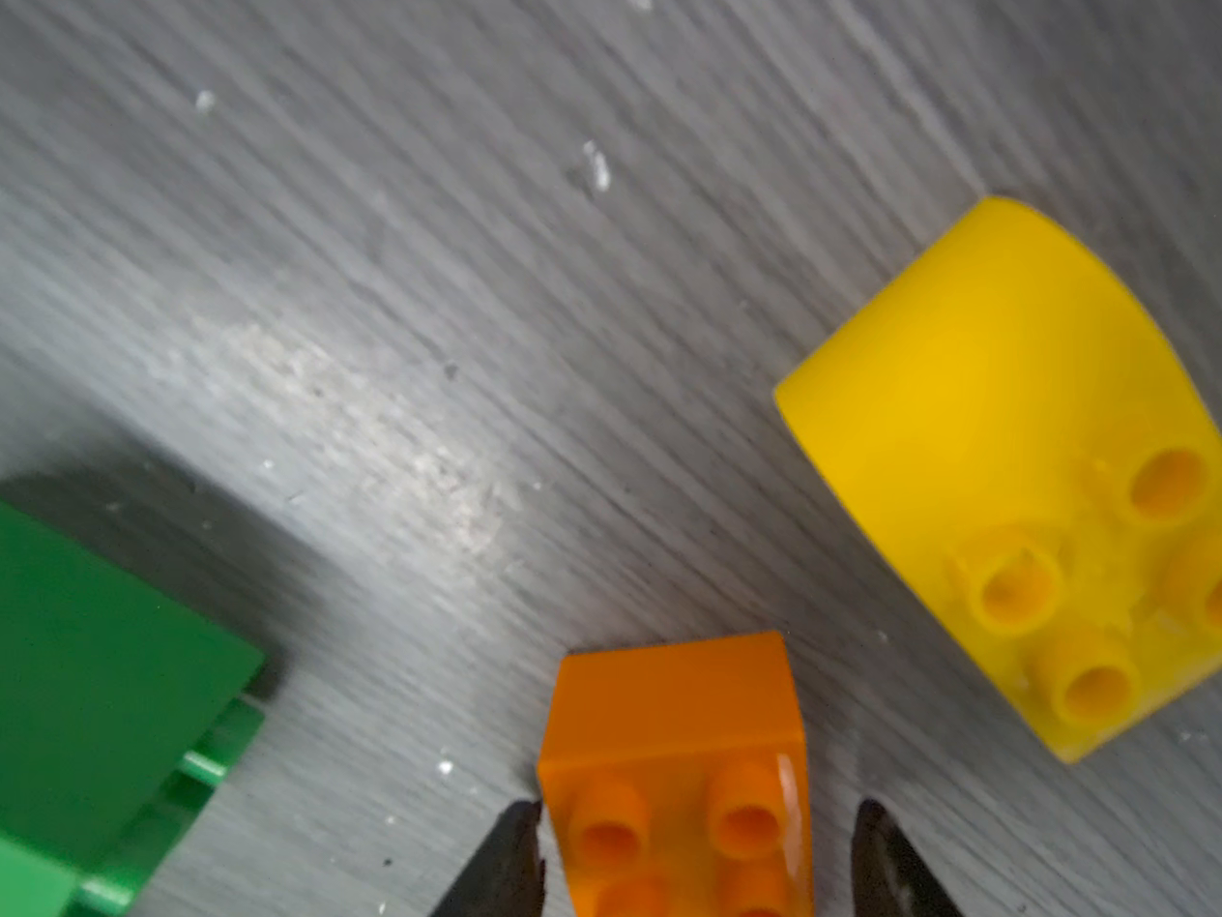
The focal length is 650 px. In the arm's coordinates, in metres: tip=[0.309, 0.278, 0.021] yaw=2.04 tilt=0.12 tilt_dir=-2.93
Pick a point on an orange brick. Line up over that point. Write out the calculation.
Orange brick: pixel (673, 752)
Where the gripper would land: (711, 832)
Offset right in the image ≈ -0.005 m
Offset up in the image ≈ 0.025 m
Image right, in the arm's axes = (cos(yaw), sin(yaw)) = (cos(2.04), sin(2.04)) = (-0.452, 0.892)
Image up, in the arm's axes = (-sin(yaw), cos(yaw)) = (-0.892, -0.452)
Move = offset right × image right + offset up × image up = -0.005 × (-0.452, 0.892) + 0.025 × (-0.892, -0.452) = (-0.020, -0.016) m
New position = tip + move = (0.309, 0.278) + (-0.020, -0.016) = (0.289, 0.262) m
Length of the move = √((-0.020)² + (-0.016)²) = 0.026 m
Already lined up (within 0.02 m)? 0.026 ≥ 0.02, so no
